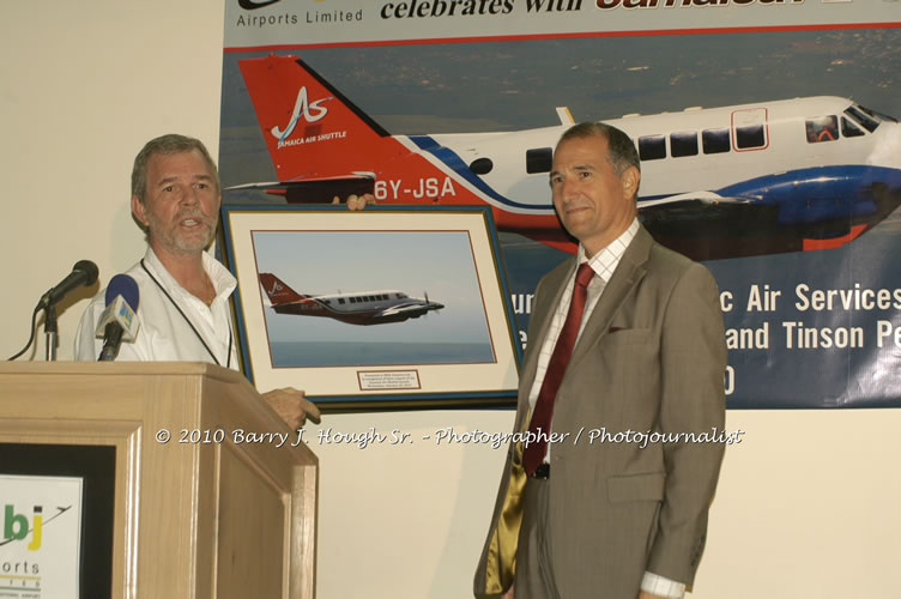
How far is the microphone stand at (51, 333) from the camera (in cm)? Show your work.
Edge pixels: (50, 305), (52, 361)
Actual size parallel to the image plane ≈ 14.5 cm
Size in the image = √((52 - 50)² + (361 - 305)²) = 56 px
Focal length ≈ 860 px
Depth = focal length · actual size / size in the image = 860 · 14.5 / 56 = 222.7 cm
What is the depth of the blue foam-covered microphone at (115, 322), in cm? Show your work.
Edge pixels: (129, 275), (108, 361)
Actual size parallel to the image plane ≈ 20.9 cm
Size in the image = √((129 - 108)² + (361 - 275)²) = 89 px
Depth = focal length · actual size / size in the image = 860 · 20.9 / 89 = 202.0 cm
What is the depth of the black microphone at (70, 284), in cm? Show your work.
Edge pixels: (44, 308), (93, 261)
Actual size parallel to the image plane ≈ 19.3 cm
Size in the image = √((93 - 44)² + (308 - 261)²) = 68 px
Depth = focal length · actual size / size in the image = 860 · 19.3 / 68 = 244.1 cm
